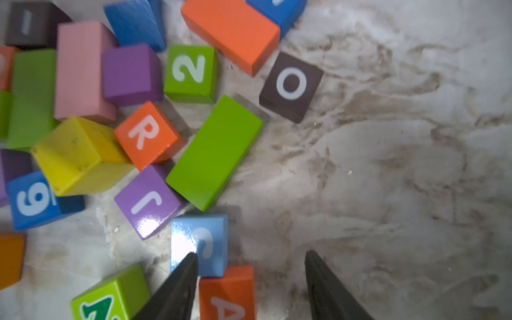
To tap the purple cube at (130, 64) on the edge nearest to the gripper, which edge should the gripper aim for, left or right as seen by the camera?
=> right
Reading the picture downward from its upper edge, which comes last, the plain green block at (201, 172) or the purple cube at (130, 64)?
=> the plain green block
